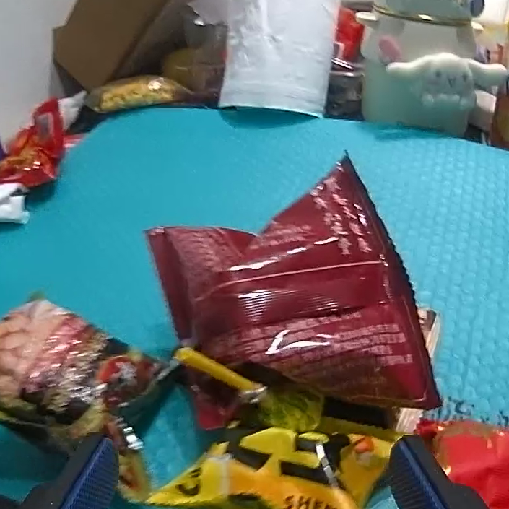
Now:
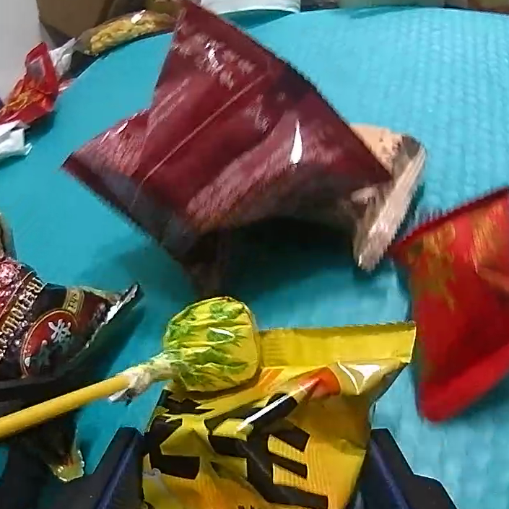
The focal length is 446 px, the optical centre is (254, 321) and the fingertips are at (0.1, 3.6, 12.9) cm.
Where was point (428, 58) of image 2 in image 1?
[449, 202]
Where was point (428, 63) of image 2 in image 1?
[449, 208]
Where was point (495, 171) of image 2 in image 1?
[498, 351]
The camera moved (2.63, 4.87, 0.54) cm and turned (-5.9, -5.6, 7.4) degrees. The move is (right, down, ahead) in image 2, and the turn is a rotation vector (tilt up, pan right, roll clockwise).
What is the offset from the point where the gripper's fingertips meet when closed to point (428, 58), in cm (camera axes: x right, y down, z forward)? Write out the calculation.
Match in image 1: (449, 202)
Lens distortion: too large to triangulate
Depth by eye ≈ 23.1 cm
Right of the camera ≈ 11.1 cm
Down from the camera ≈ -16.7 cm
From the fingertips = (right, down, depth) − fingertips = (11.1, -16.7, 23.1) − (0.1, 3.6, 12.9) = (11.0, -20.3, 10.2) cm
Between the fingers? no
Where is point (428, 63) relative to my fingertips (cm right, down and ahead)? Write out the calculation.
Match in image 1: (449, 208)
Lens distortion: too large to triangulate
Depth by eye ≈ 22.8 cm
Right of the camera ≈ 10.8 cm
Down from the camera ≈ -16.0 cm
From the fingertips = (right, down, depth) − fingertips = (10.8, -16.0, 22.8) − (0.1, 3.6, 12.9) = (10.7, -19.6, 9.9) cm
Between the fingers? no
